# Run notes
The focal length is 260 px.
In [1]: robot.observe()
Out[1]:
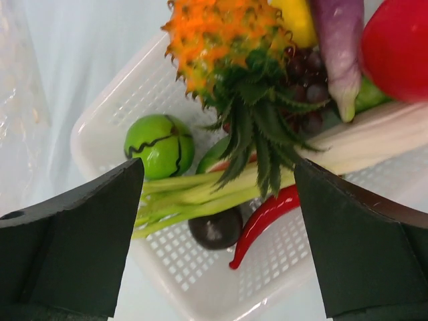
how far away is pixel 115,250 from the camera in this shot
10.7 cm

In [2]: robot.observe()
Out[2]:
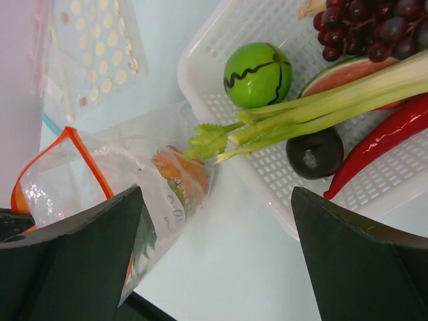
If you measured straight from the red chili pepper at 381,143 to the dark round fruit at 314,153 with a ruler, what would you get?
7.2 cm

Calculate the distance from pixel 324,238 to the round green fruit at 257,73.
22.5 cm

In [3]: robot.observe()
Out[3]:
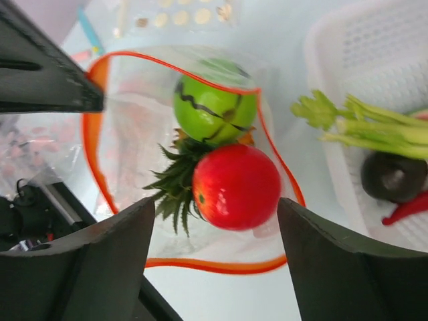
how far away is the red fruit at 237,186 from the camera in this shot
21.7 cm

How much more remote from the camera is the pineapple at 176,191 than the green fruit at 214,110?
5.6 cm

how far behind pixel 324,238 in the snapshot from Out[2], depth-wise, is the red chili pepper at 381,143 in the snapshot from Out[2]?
17.8 cm

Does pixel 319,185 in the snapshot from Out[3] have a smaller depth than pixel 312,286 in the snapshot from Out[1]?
No

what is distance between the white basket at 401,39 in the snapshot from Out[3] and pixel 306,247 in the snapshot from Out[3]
33.8 cm

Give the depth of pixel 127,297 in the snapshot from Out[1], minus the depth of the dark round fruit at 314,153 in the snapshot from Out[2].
5.6 cm

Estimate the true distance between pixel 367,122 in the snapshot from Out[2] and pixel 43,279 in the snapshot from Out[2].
33.4 cm

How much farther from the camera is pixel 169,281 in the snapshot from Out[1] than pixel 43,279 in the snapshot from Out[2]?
21.0 cm

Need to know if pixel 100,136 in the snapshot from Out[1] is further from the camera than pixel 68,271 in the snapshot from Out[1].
Yes

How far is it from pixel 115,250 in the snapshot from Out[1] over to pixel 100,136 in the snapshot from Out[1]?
21.9 cm

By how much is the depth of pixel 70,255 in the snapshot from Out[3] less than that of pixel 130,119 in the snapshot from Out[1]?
23.1 cm

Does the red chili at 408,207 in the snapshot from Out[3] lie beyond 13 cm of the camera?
Yes

